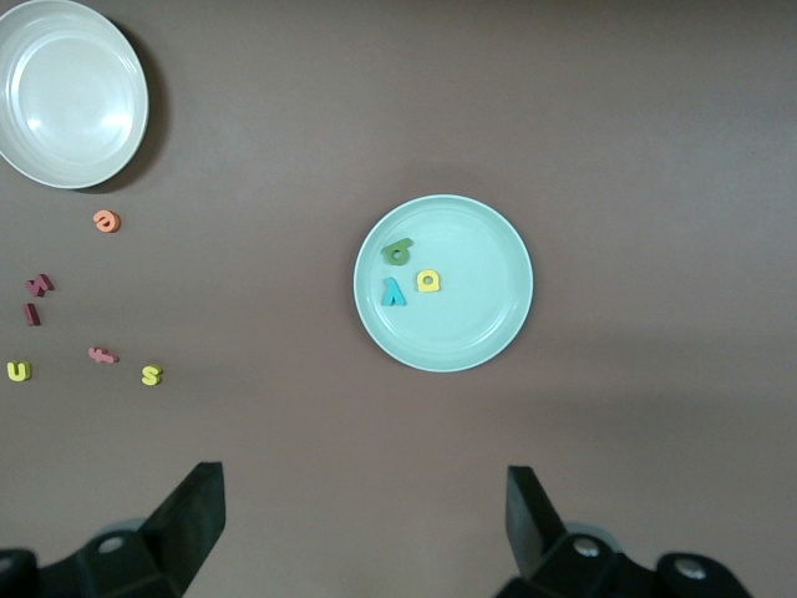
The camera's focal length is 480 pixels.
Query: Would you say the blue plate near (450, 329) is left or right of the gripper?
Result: right
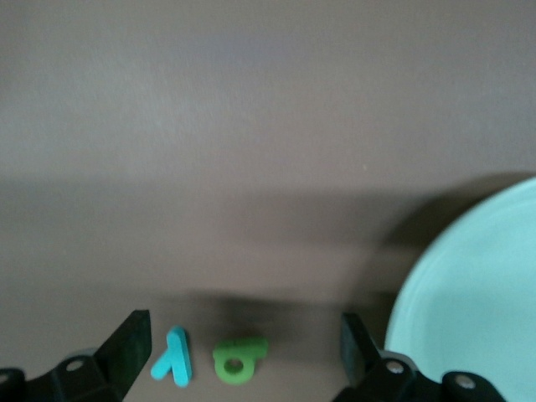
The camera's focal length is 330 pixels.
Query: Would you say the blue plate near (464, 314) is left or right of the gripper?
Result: right
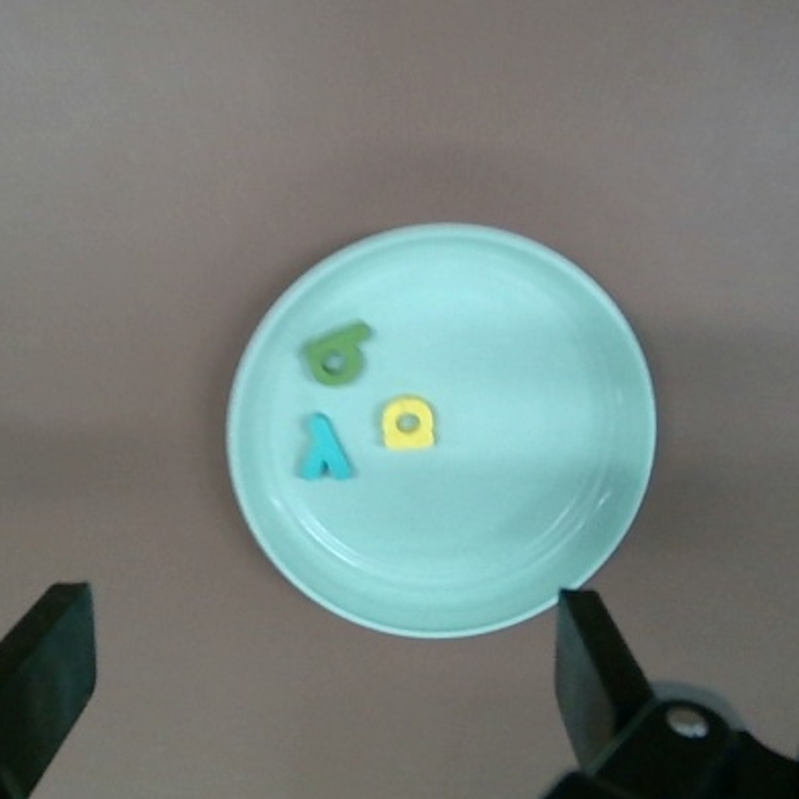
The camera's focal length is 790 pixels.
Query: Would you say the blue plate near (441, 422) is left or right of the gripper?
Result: right
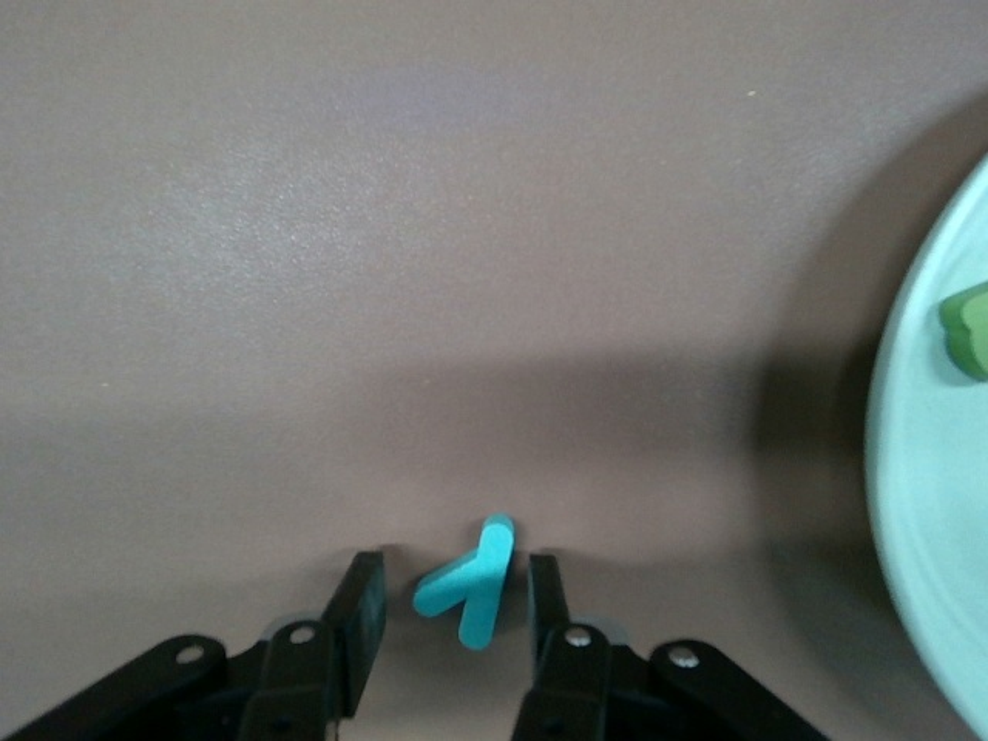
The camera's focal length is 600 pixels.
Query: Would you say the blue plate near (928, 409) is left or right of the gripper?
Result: right
